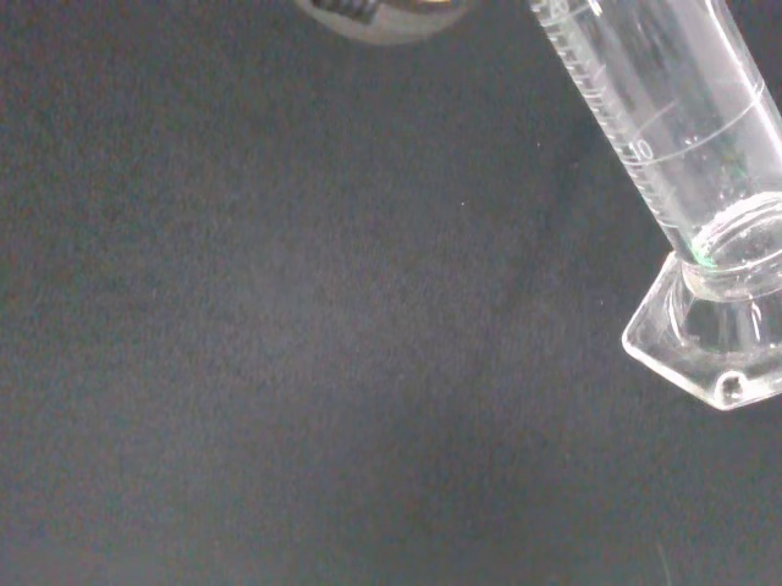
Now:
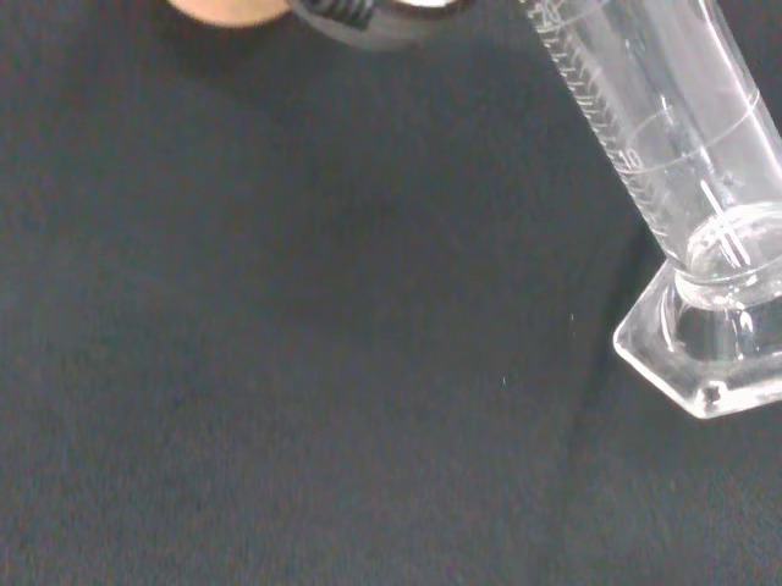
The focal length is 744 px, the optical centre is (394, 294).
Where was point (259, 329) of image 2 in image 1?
[204, 130]
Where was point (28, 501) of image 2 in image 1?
out of view
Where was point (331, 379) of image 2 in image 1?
[285, 189]
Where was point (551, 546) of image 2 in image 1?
[488, 350]
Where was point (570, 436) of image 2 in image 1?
[519, 254]
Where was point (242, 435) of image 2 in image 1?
[188, 243]
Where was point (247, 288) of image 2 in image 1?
[189, 81]
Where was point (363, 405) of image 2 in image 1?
[318, 218]
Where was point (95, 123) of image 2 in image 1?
out of view
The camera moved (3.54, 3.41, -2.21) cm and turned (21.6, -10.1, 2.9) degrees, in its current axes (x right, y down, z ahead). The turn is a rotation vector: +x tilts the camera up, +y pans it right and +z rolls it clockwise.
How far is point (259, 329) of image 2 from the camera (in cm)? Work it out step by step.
Match in image 1: (204, 130)
Lens distortion: small
With the camera's turn undone = (204, 130) rotated by (-21.6, 10.1, -2.9) degrees = (341, 422)
Disparity in y = 422 - 329 = 93 px
Pixels from centre = 422 - 294 = 128 px
Depth = (focal length * move down - pixels from centre * move ahead) / disparity = (744 * 3.41 - 128 * (-2.21)) / 93 = (2537.04 - (-282.88)) / 93 = 2819.92 / 93 = 30.3 cm
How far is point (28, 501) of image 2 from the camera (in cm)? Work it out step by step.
Match in image 1: out of view, so can't triangulate
Depth by eye: about 30.2 cm
